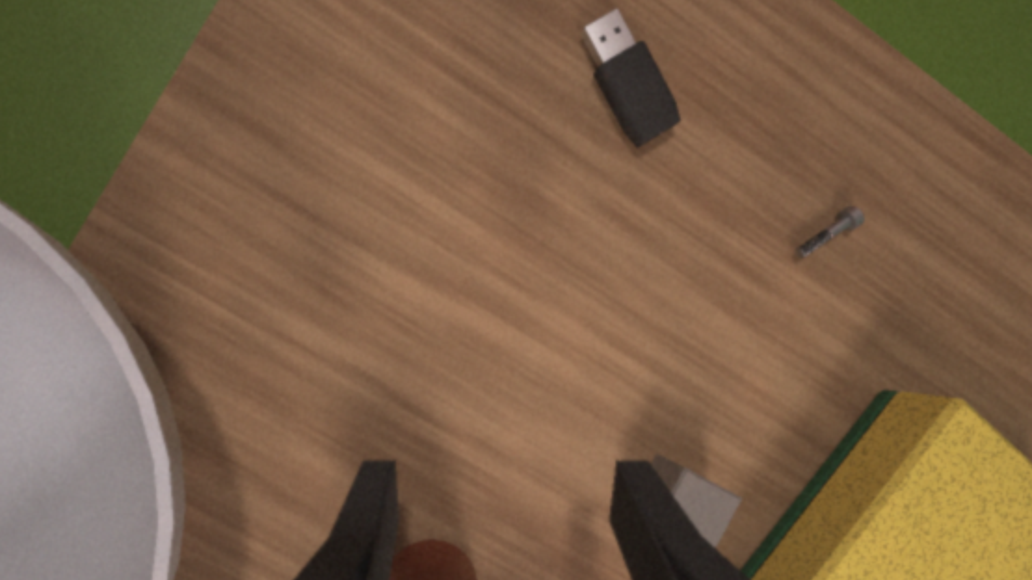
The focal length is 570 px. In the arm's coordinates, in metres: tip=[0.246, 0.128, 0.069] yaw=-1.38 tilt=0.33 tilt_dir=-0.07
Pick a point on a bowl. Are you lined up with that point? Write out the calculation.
Bowl: at (6, 499)
Spot straight below the gripper: (478, 446)
Error right in the image ~ -0.139 m
Error up in the image ~ -0.013 m
Image right, in the arm's axes = (cos(yaw), sin(yaw)) = (cos(-1.38), sin(-1.38)) = (0.190, -0.982)
Image up, in the arm's axes = (-sin(yaw), cos(yaw)) = (0.982, 0.190)
Move = error right * image right + error up * image up = -0.139 * (0.190, -0.982) + (-0.013) * (0.982, 0.190) = (-0.039, 0.134) m
Goal = tip + move = (0.246, 0.128) + (-0.039, 0.134) = (0.207, 0.262) m
Distance to move = sqrt((-0.039)**2 + 0.134**2) = 0.140 m
Lined up (within 0.02 m)? 0.140 >= 0.02, so no
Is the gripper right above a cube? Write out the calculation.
Cube: at (700, 499)
Spot straight below the gripper: (478, 446)
Error right in the image ~ 0.064 m
Error up in the image ~ -0.012 m
Image right, in the arm's axes = (cos(yaw), sin(yaw)) = (cos(-1.38), sin(-1.38)) = (0.190, -0.982)
Image up, in the arm's axes = (-sin(yaw), cos(yaw)) = (0.982, 0.190)
Move = error right * image right + error up * image up = 0.064 * (0.190, -0.982) + (-0.012) * (0.982, 0.190) = (0.000, -0.065) m
Goal = tip + move = (0.246, 0.128) + (0.000, -0.065) = (0.246, 0.063) m
Distance to move = sqrt(0.000**2 + (-0.065)**2) = 0.065 m
Lined up (within 0.02 m)? 0.065 >= 0.02, so no
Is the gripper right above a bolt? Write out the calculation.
Bolt: at (843, 222)
Spot straight below the gripper: (478, 446)
Error right in the image ~ 0.119 m
Error up in the image ~ 0.074 m
Image right, in the arm's axes = (cos(yaw), sin(yaw)) = (cos(-1.38), sin(-1.38)) = (0.190, -0.982)
Image up, in the arm's axes = (-sin(yaw), cos(yaw)) = (0.982, 0.190)
Move = error right * image right + error up * image up = 0.119 * (0.190, -0.982) + 0.074 * (0.982, 0.190) = (0.095, -0.103) m
Goal = tip + move = (0.246, 0.128) + (0.095, -0.103) = (0.341, 0.025) m
Distance to move = sqrt(0.095**2 + (-0.103)**2) = 0.140 m
Lined up (within 0.02 m)? 0.140 >= 0.02, so no
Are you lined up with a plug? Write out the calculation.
Plug: at (631, 80)
Spot straight below the gripper: (478, 446)
Error right in the image ~ 0.044 m
Error up in the image ~ 0.114 m
Image right, in the arm's axes = (cos(yaw), sin(yaw)) = (cos(-1.38), sin(-1.38)) = (0.190, -0.982)
Image up, in the arm's axes = (-sin(yaw), cos(yaw)) = (0.982, 0.190)
Move = error right * image right + error up * image up = 0.044 * (0.190, -0.982) + 0.114 * (0.982, 0.190) = (0.120, -0.022) m
Goal = tip + move = (0.246, 0.128) + (0.120, -0.022) = (0.366, 0.106) m
Distance to move = sqrt(0.120**2 + (-0.022)**2) = 0.122 m
Lined up (within 0.02 m)? 0.122 >= 0.02, so no
